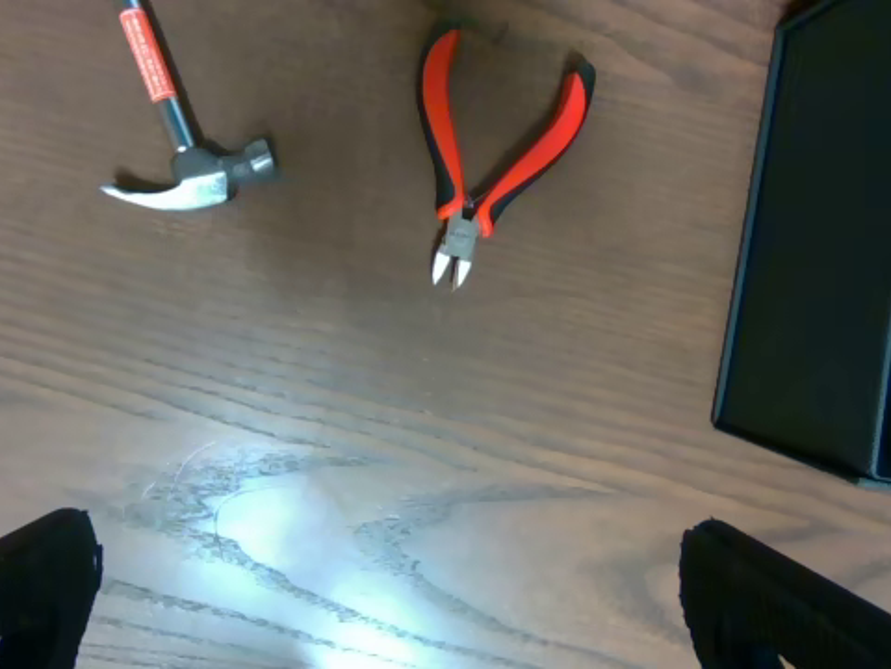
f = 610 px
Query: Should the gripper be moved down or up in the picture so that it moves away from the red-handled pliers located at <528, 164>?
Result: down
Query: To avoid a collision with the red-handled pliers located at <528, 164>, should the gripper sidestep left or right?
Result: left
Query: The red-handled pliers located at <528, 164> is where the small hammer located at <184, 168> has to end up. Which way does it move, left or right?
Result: right
